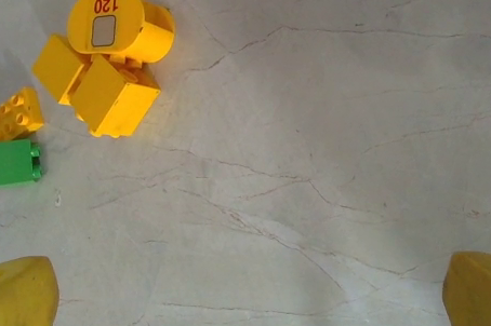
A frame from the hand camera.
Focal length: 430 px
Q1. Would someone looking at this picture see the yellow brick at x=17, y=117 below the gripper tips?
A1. No

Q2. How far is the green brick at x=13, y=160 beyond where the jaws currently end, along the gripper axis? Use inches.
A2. 7.6 inches

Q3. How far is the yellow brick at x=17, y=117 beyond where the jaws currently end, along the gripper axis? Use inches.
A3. 8.5 inches

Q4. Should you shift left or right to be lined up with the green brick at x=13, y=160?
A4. Left

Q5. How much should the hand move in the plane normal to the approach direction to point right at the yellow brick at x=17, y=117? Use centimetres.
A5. Left: 17.1 centimetres, down: 6.6 centimetres

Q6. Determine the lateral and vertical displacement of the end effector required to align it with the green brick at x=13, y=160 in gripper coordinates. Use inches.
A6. Left: 6.7 inches, down: 3.6 inches

